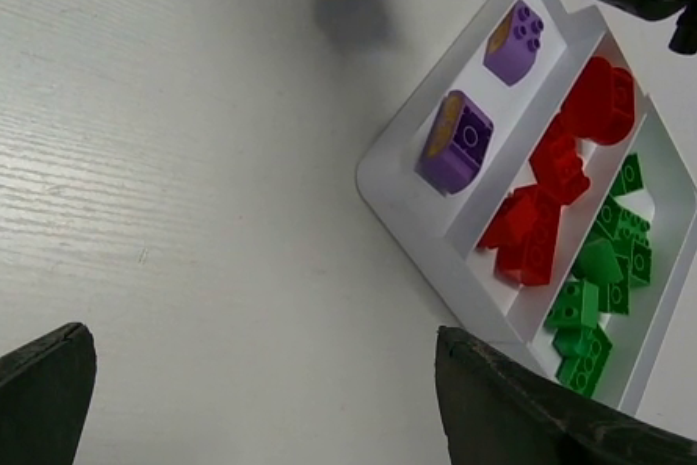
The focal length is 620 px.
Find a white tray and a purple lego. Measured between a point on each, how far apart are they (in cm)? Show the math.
White tray: at (464, 273), depth ≈ 36.3 cm
Purple lego: at (512, 46), depth ≈ 42.8 cm
Offset across the image ≈ 16.8 cm
Depth offset = 42.8 − 36.3 = 6.5 cm
Distance = √(offset across the image² + depth offset²) = √(16.8² + 6.5²) = 18.0 cm
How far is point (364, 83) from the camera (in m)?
0.376
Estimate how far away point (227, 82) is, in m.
0.322
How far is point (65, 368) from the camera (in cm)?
13.0
